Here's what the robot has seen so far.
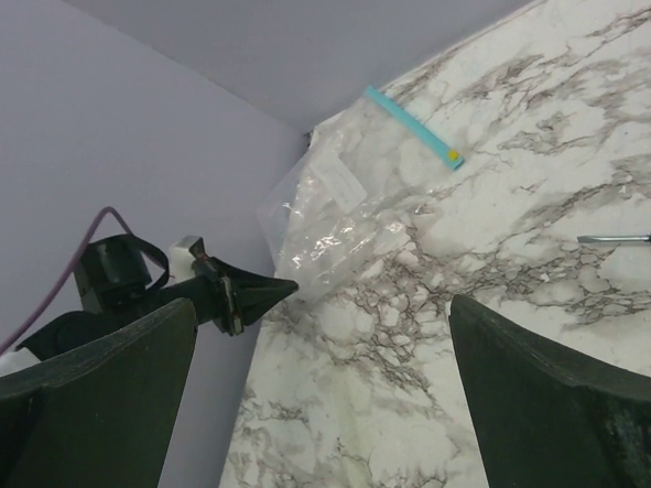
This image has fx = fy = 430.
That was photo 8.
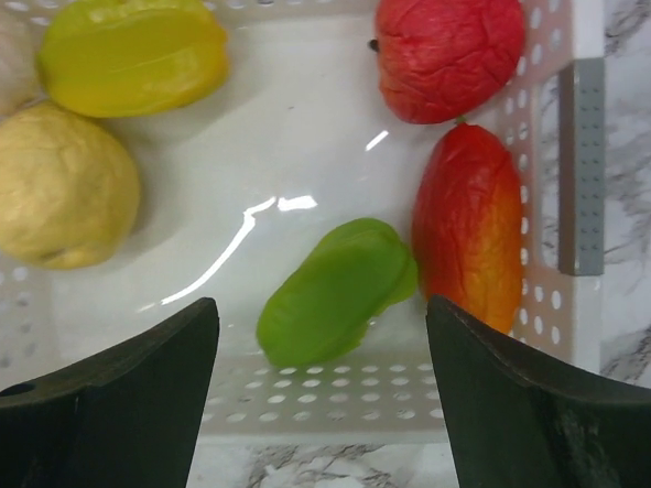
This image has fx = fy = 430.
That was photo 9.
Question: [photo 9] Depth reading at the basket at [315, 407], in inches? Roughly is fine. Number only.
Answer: 8

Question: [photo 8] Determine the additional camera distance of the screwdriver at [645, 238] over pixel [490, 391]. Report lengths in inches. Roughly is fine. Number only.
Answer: 7

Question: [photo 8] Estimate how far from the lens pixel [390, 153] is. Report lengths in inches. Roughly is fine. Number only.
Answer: 23

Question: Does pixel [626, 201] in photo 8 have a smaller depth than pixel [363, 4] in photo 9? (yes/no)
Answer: no

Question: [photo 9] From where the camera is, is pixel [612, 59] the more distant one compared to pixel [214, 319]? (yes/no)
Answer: yes

